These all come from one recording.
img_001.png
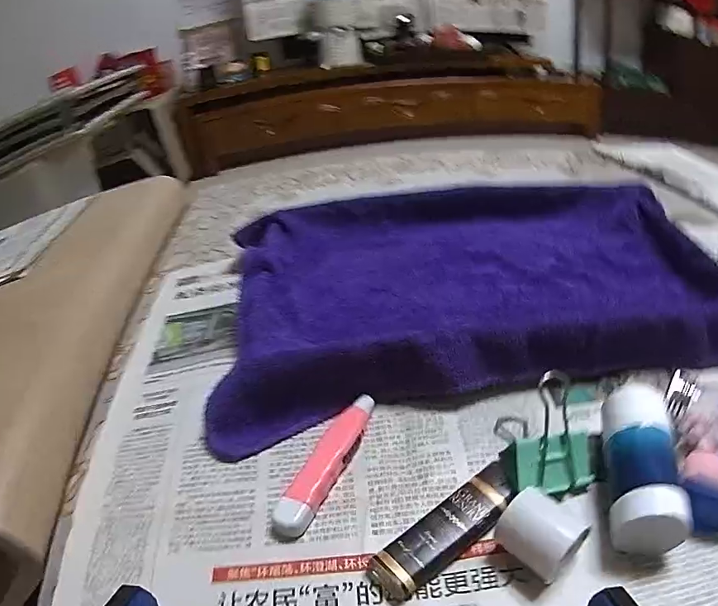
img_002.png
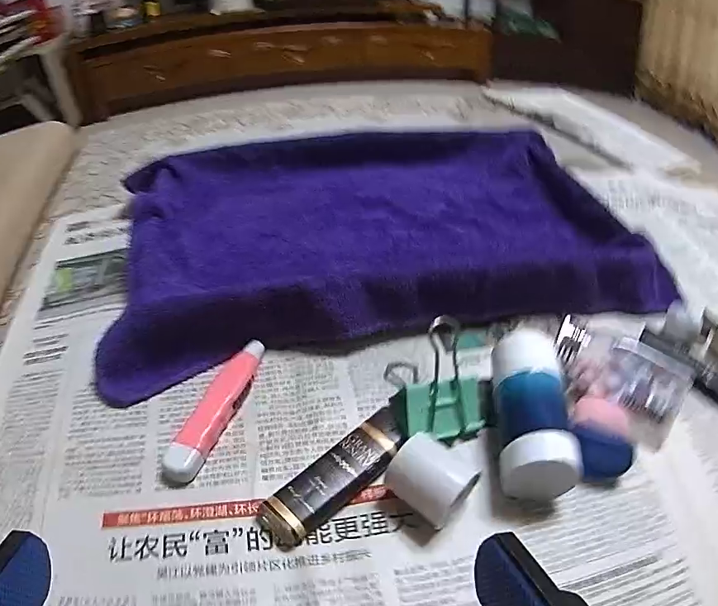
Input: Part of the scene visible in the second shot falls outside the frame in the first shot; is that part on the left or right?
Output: right
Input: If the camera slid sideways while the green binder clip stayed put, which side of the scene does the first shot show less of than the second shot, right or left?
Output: right
